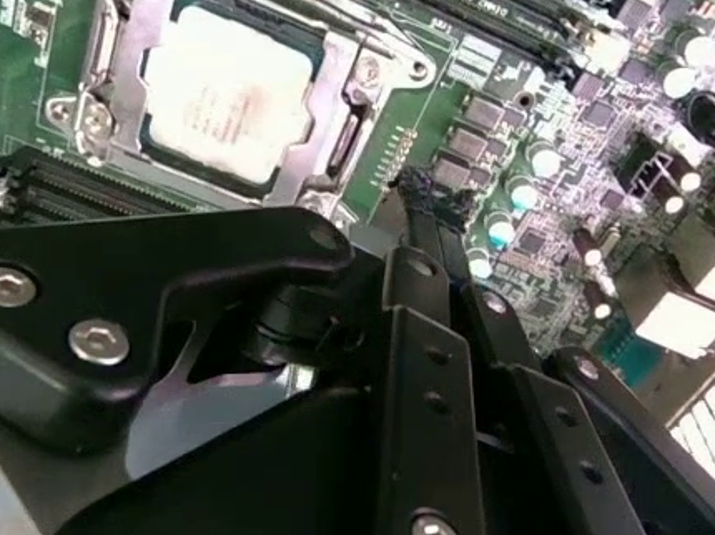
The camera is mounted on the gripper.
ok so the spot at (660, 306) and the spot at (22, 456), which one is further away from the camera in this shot spot at (660, 306)
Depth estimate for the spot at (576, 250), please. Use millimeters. 216
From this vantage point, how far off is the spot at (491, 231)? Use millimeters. 205
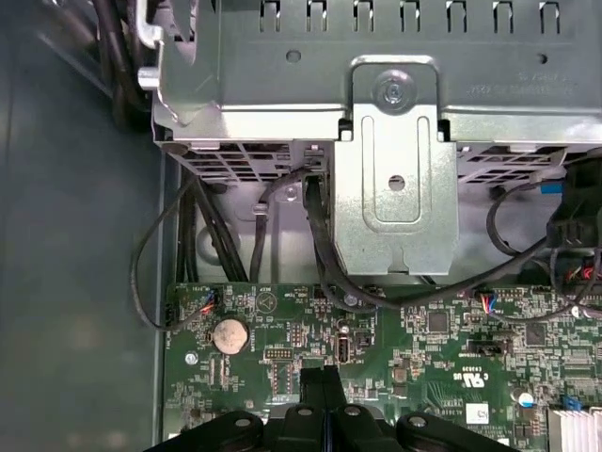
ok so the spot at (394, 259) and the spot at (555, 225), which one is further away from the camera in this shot spot at (555, 225)
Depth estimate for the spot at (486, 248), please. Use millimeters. 238
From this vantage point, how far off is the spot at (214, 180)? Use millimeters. 228
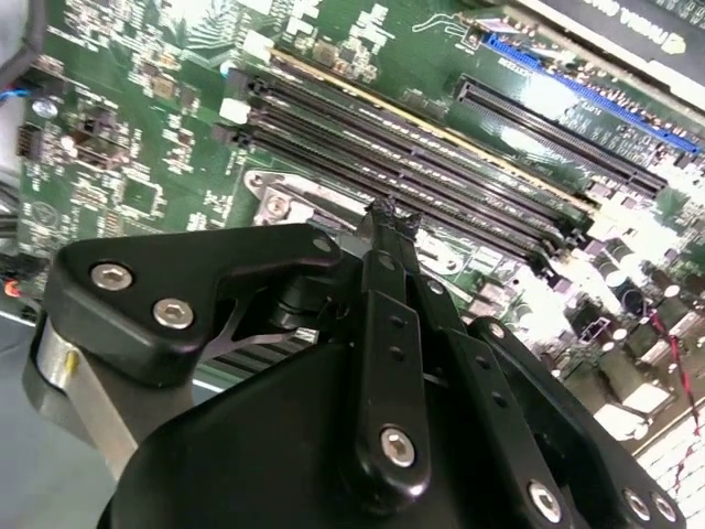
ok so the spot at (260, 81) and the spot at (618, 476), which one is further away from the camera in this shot spot at (260, 81)
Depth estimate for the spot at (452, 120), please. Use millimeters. 168
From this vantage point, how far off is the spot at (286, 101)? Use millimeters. 164
